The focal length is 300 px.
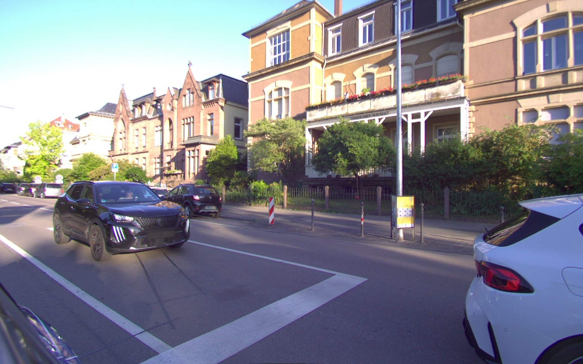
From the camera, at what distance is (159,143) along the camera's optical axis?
3972cm

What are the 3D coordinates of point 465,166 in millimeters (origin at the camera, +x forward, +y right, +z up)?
(12512, 7372, 599)

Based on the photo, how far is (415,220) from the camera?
8508mm

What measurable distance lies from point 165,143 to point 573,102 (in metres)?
36.9

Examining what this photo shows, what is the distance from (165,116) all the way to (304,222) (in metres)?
30.9

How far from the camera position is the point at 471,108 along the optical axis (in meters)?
15.8

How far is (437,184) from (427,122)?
6726 millimetres

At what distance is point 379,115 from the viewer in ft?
60.2

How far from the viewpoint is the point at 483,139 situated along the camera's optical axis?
13431 millimetres

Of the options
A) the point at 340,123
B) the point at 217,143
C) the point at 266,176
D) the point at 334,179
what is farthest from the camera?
the point at 217,143

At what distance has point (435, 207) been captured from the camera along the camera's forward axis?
44.8ft

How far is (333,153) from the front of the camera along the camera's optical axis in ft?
51.7

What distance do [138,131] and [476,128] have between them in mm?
42461

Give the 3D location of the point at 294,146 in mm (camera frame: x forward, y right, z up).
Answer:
(20284, 546, 2265)

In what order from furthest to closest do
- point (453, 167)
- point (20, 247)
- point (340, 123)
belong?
point (340, 123), point (453, 167), point (20, 247)

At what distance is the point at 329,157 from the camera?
52.4 feet

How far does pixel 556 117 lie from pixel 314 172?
42.8ft

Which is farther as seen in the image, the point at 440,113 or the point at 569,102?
the point at 440,113

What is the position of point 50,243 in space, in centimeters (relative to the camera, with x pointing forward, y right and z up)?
(758, -591, -152)

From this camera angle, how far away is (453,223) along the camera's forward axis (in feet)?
38.1

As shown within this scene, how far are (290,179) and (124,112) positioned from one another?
35299 millimetres

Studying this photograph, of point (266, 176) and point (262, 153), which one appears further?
point (266, 176)

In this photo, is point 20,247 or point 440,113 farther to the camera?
point 440,113
